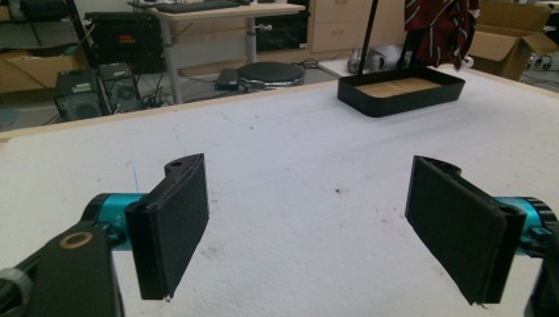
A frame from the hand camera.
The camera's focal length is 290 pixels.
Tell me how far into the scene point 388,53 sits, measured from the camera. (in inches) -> 91.6
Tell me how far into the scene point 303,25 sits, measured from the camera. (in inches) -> 109.2
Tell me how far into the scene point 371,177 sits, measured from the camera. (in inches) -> 11.6
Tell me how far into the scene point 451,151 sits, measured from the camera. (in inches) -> 13.4
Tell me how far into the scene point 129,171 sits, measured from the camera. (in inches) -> 11.7
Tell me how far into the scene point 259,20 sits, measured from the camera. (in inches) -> 100.3
